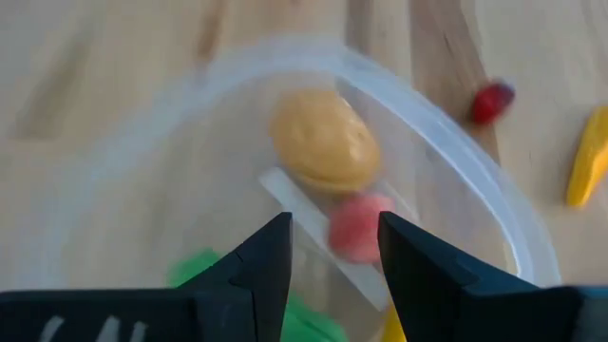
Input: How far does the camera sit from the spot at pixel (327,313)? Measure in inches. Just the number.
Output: 5.5
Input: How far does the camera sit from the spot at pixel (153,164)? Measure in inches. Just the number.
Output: 7.0
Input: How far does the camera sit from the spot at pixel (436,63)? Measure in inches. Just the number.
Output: 7.5
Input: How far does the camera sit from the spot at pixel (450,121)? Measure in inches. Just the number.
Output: 6.8
